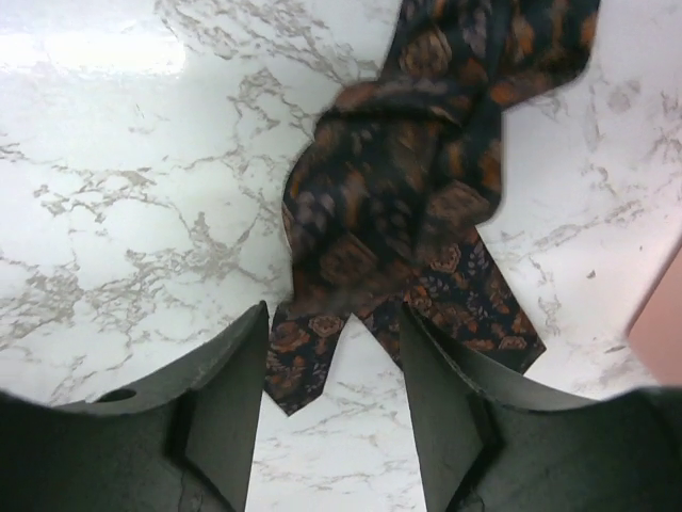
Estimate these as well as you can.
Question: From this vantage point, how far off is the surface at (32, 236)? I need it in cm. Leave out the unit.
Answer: 15.9

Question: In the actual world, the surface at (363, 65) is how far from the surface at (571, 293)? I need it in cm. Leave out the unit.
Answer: 17.2

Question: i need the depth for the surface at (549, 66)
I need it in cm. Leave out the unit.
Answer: 14.5

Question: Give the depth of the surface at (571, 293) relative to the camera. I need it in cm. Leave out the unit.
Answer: 22.9

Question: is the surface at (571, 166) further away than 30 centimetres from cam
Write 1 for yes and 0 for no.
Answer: 0

